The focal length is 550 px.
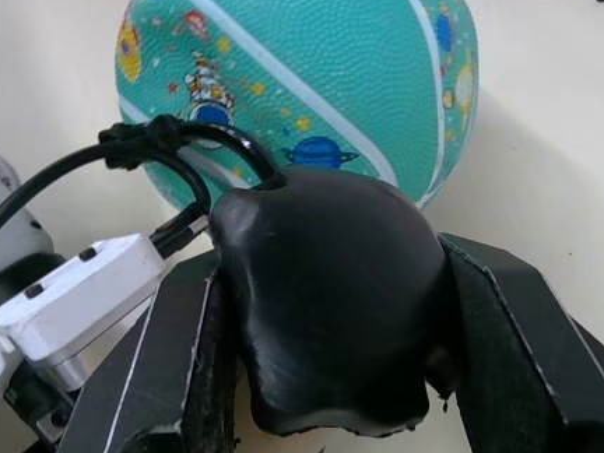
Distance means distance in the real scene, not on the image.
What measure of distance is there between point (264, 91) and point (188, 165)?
41 mm

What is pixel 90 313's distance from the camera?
0.527ft

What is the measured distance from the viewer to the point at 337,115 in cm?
20.1

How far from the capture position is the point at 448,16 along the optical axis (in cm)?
22.2

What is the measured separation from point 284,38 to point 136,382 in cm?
15.8

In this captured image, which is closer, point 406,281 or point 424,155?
point 406,281

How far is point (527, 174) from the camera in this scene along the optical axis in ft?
1.125

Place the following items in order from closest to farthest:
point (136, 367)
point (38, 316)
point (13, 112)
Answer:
1. point (136, 367)
2. point (38, 316)
3. point (13, 112)

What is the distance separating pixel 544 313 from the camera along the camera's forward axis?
68 mm

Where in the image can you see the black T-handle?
(326, 299)

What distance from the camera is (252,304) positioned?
0.250 feet

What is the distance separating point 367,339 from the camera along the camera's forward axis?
0.255ft

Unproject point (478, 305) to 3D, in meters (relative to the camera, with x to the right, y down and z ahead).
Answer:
(0.024, 0.011, 0.077)

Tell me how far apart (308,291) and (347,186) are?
0.84 inches

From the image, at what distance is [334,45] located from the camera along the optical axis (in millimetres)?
196

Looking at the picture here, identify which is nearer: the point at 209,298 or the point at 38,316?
the point at 209,298

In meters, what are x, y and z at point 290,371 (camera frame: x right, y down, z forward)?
(-0.002, 0.019, 0.074)
